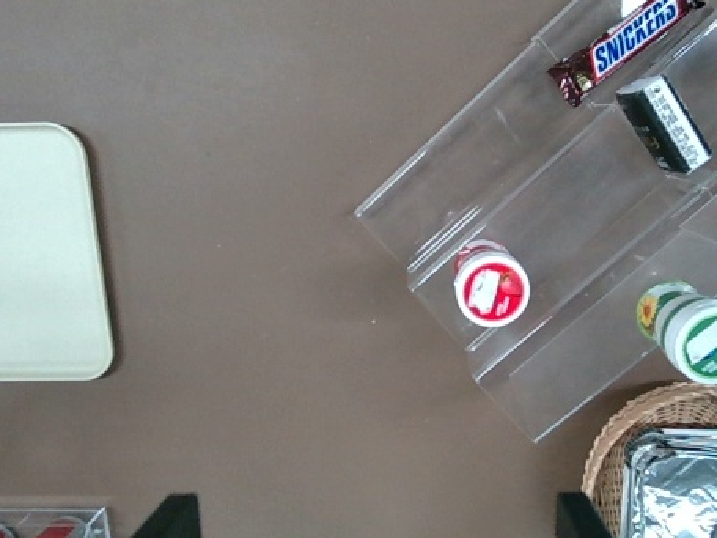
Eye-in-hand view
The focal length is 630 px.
Prompt: From the camera, how far is the basket?
Response: Around 56.6 centimetres.

